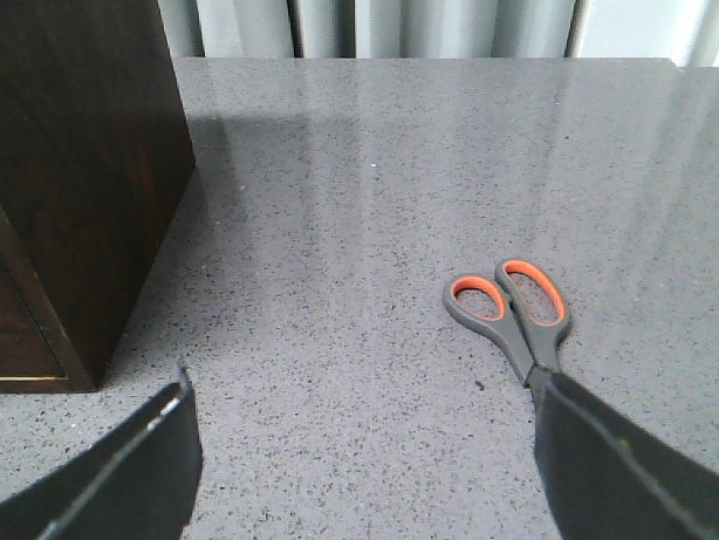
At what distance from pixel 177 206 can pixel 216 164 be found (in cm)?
7.0

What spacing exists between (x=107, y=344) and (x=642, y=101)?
1.839 feet

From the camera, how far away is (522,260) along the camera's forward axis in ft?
1.325

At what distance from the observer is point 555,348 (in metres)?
0.347

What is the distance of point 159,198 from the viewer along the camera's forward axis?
43.4 cm

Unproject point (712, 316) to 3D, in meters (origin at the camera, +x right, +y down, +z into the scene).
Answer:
(0.231, 0.031, 0.375)

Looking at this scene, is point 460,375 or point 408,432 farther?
point 460,375

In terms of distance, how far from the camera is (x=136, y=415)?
0.317ft

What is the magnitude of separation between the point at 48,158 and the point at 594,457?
0.283m

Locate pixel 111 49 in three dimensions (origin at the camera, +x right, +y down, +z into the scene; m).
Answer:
(-0.150, -0.134, 0.352)

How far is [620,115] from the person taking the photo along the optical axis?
0.581 metres

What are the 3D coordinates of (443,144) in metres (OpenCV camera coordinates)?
(0.080, -0.120, 0.546)

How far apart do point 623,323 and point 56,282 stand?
1.095 ft

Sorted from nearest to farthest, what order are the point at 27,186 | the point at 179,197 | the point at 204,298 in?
the point at 27,186, the point at 204,298, the point at 179,197

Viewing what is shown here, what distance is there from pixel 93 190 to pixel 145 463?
27.7 centimetres

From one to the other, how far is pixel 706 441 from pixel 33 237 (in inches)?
14.05

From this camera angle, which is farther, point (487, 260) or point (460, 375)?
point (487, 260)

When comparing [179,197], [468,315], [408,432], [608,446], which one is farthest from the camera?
[179,197]

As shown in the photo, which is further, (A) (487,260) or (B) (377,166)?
(B) (377,166)

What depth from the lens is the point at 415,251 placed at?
43.0 cm

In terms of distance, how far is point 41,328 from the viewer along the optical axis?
11.80 inches

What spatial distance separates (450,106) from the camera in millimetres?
603

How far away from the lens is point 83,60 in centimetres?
31.7
